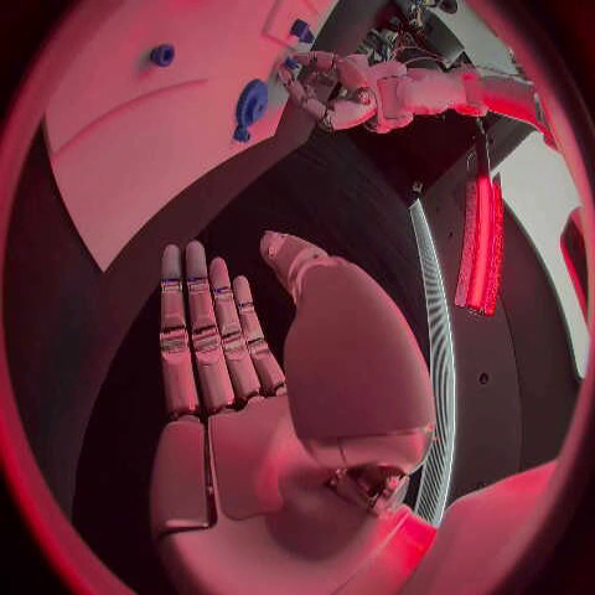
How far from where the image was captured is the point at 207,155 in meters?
0.176

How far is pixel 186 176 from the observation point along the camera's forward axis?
0.535ft

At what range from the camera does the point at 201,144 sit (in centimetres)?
15.2

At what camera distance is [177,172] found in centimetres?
14.5

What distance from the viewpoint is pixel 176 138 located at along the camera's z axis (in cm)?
11.2

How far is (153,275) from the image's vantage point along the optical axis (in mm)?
203

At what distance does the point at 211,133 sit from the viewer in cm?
15.4

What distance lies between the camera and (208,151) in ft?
0.569

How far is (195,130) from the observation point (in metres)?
0.129
